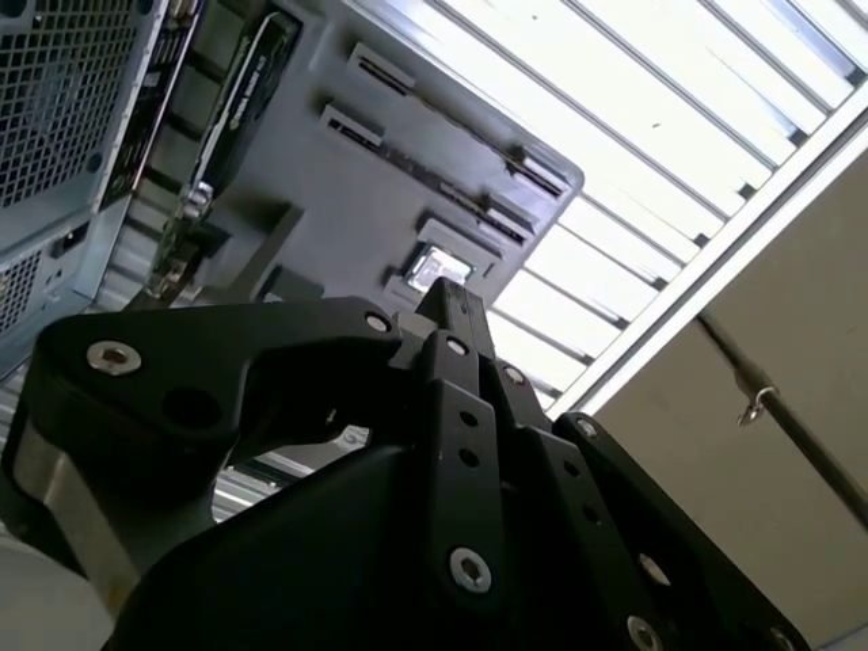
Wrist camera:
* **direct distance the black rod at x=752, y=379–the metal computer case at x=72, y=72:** 60.5 cm
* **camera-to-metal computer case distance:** 20.9 cm
